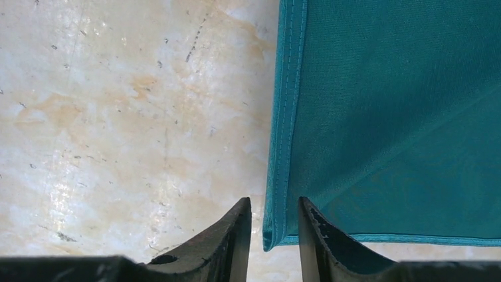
Where does the napkin at x=432, y=120 sit, left or right, with respect to the gripper? Answer in JSON.
=> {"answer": "right"}
How far forward until the jaws are level with the napkin at x=432, y=120 in mm? A rough figure will do. Answer in JSON.
=> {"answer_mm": 37}
